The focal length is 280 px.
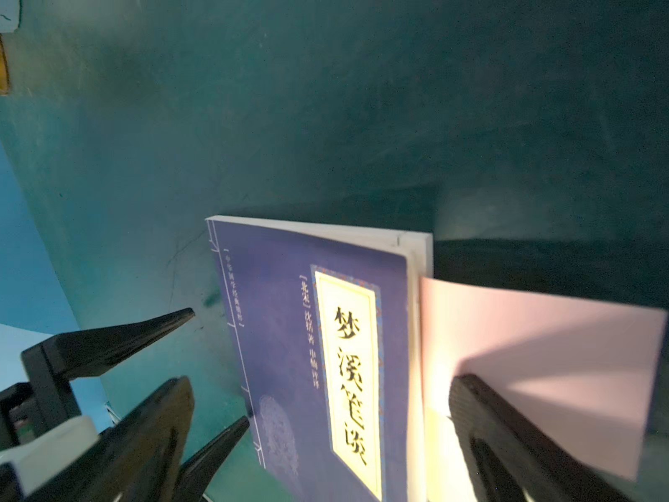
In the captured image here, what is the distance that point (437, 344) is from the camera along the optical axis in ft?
0.327

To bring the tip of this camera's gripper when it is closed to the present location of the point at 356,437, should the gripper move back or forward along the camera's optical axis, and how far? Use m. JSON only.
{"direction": "forward", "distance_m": 0.036}

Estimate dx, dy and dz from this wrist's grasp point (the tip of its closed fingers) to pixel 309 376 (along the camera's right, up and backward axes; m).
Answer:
(-0.011, -0.011, -0.048)

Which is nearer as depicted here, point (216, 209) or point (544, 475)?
point (544, 475)

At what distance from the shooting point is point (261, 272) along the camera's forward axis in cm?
14.5

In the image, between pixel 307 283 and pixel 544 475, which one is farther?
pixel 307 283

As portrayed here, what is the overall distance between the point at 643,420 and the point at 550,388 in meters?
0.018

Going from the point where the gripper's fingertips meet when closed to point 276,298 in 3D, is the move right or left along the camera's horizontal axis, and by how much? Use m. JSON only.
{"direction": "left", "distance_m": 0.028}

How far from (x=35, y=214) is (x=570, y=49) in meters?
0.698

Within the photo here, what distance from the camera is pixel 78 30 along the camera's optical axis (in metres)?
0.192

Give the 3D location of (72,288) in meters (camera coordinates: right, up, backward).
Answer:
(-0.443, -0.060, -0.444)

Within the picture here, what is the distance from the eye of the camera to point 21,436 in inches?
5.23

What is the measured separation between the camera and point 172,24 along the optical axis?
0.456 feet

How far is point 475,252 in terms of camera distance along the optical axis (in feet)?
0.324

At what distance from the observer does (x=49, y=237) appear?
1.440 feet

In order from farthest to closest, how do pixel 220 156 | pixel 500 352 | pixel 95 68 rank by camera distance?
pixel 95 68 > pixel 220 156 > pixel 500 352

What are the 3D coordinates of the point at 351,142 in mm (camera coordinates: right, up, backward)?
(6, 39, -109)

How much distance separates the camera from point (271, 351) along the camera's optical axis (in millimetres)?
161

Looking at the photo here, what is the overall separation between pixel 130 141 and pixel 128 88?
36 mm

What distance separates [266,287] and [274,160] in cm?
6.0

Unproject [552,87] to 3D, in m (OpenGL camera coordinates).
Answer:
(0.057, 0.040, -0.077)

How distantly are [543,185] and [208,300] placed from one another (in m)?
0.199

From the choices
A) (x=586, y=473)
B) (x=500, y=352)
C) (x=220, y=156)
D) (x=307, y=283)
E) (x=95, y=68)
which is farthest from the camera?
(x=95, y=68)

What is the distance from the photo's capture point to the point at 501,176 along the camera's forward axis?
0.290 ft

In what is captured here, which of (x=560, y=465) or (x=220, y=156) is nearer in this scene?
(x=560, y=465)

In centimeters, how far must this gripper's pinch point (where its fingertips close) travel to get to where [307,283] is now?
4.6

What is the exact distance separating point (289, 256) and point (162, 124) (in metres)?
0.126
